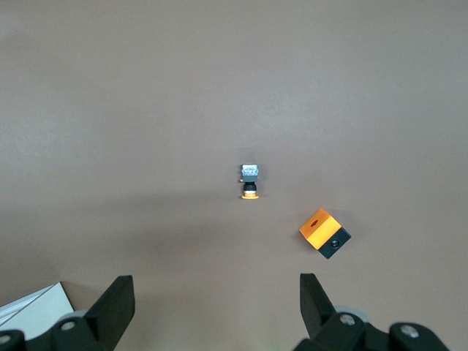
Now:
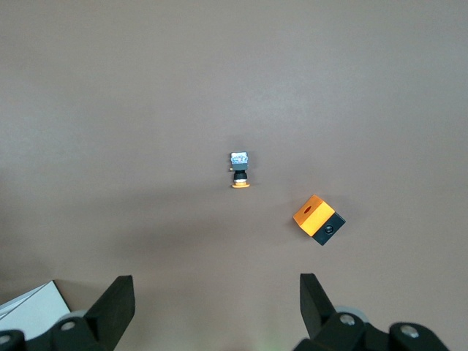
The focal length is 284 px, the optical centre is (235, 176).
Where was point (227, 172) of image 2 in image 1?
[237, 183]
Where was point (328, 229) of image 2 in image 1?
[334, 243]
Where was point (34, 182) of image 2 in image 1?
[48, 184]
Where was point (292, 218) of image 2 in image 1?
[298, 231]
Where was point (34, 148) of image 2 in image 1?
[50, 151]
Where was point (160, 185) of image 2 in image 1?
[171, 192]
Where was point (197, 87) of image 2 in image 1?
[212, 99]
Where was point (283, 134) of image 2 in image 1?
[293, 149]
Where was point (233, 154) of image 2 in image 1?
[244, 166]
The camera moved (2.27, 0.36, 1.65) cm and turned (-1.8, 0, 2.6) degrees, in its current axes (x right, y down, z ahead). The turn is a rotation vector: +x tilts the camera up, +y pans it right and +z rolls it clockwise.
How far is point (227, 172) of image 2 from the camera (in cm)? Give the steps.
In image 1: (237, 183)
Lens distortion: small
With the camera's turn undone = (237, 183) rotated by (1.8, 0, -2.6) degrees = (237, 174)
Shift in x = 237 - 227 = 10 px
Pixels from centre = 237 - 235 = 2 px
Depth = (focal length × move right - pixels from centre × move ahead) / shift = (284 × 2.27 - 2 × 1.65) / 10 = (644.68 - 3.3) / 10 = 641.38 / 10 = 64.1 cm
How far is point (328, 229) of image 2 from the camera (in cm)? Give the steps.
In image 1: (334, 243)
Lens distortion: small
With the camera's turn undone = (334, 243) rotated by (1.8, 0, -2.6) degrees = (336, 229)
Shift in x = 336 - 328 = 8 px, too small to triangulate
Depth by eye ≈ 57.4 cm
